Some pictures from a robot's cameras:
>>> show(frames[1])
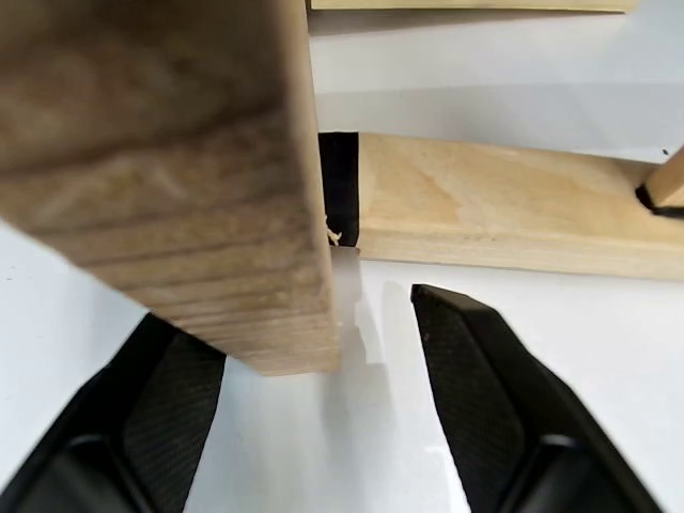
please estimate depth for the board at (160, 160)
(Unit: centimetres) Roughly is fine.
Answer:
3cm
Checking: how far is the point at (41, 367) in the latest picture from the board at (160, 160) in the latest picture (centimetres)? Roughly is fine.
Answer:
12cm
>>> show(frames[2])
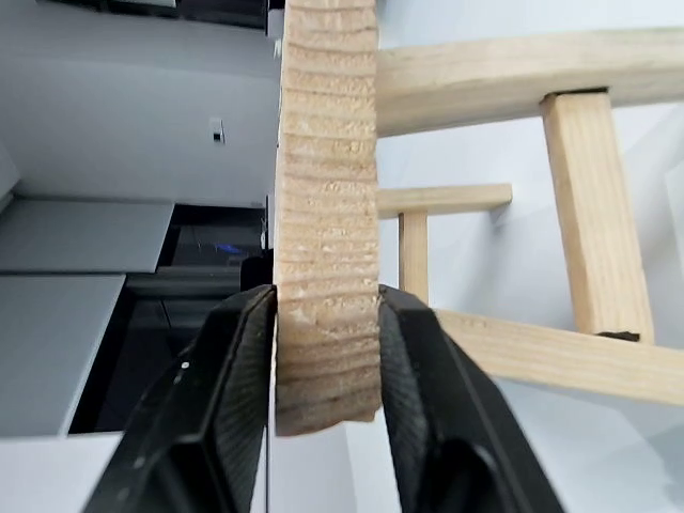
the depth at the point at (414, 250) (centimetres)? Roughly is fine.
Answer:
26cm
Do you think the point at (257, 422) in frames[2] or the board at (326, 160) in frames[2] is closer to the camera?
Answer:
the point at (257, 422) in frames[2]
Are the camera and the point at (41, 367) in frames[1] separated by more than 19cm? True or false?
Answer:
false
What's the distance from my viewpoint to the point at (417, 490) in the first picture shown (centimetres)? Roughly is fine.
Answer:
10cm
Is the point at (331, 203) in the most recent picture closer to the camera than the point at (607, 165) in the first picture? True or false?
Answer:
true
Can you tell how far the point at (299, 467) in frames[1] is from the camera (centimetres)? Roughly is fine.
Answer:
10cm
